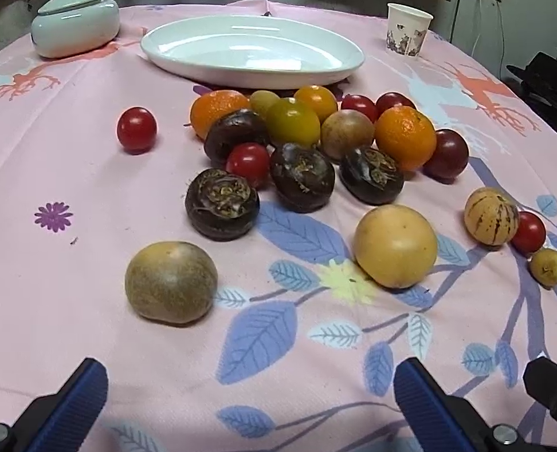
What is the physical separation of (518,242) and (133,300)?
0.828ft

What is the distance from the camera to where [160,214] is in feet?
0.655

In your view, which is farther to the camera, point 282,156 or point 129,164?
point 129,164

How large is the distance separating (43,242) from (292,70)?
23.9 centimetres

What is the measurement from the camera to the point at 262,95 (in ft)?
0.901

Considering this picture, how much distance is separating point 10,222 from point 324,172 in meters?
0.201

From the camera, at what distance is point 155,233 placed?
18.9cm

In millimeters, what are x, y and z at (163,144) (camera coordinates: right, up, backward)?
(-85, 63, -251)

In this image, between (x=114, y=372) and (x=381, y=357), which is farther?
(x=381, y=357)

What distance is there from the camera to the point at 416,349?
15.3 centimetres

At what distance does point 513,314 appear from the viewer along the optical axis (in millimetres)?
177

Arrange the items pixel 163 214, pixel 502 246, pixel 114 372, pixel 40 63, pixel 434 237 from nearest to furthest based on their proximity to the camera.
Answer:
1. pixel 114 372
2. pixel 434 237
3. pixel 163 214
4. pixel 502 246
5. pixel 40 63

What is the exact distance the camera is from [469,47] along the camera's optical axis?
43.29 inches

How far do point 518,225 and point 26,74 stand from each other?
555 mm

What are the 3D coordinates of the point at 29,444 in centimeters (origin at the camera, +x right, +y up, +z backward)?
(-5.7, -5.0, -5.4)

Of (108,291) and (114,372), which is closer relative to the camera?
(114,372)

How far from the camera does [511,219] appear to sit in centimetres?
19.6

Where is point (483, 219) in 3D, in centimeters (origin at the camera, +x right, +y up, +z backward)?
(13.4, 0.7, -20.4)

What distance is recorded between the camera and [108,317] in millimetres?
146

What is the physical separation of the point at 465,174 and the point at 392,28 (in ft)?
1.050

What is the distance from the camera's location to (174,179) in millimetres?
224

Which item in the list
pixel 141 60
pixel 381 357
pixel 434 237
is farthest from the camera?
pixel 141 60

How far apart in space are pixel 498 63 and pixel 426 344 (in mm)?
1512
